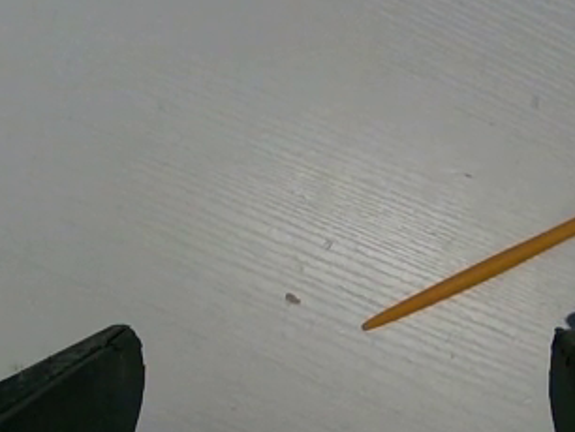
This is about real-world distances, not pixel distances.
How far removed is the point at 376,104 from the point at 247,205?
7.8 cm

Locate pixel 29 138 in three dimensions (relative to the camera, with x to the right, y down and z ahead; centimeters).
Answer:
(-11.3, -3.4, 34.3)

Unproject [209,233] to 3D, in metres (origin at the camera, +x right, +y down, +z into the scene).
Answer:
(-0.034, 0.008, 0.336)

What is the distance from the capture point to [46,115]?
1.134ft

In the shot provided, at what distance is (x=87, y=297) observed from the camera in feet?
1.08

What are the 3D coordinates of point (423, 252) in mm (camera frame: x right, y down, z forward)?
(63, 17, 336)

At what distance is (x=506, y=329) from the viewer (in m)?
0.33

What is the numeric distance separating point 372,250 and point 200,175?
8.5cm

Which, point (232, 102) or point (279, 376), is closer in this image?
point (279, 376)

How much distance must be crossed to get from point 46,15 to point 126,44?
0.126 feet

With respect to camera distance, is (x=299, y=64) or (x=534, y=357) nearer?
(x=534, y=357)

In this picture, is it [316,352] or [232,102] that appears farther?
[232,102]

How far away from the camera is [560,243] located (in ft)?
1.11

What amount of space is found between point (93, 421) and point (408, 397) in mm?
219

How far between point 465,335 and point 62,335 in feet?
0.58

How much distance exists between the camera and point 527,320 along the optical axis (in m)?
0.33

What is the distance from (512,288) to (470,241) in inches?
1.15

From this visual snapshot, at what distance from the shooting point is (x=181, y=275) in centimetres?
33.2

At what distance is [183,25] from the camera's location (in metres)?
0.36

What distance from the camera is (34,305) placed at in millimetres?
328

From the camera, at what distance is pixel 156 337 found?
326 mm
